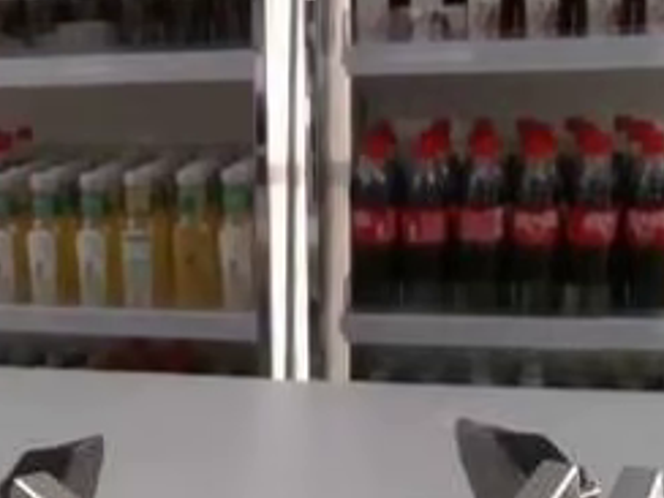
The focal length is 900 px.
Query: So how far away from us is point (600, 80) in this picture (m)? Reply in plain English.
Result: The camera is separated from point (600, 80) by 1.48 m.
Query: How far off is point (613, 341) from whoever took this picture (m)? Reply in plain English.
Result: In this image, the depth of point (613, 341) is roughly 1.19 m.
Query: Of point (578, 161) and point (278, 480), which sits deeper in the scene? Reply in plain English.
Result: Of point (578, 161) and point (278, 480), the one sitting further away is point (578, 161).
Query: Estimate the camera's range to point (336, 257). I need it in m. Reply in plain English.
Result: From where the picture was taken, point (336, 257) is about 1.22 m away.
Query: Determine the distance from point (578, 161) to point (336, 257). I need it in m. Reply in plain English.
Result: Between point (578, 161) and point (336, 257), the distance is 0.34 m.
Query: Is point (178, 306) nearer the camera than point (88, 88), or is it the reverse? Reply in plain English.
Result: Of point (178, 306) and point (88, 88), the shallower in depth is point (178, 306).
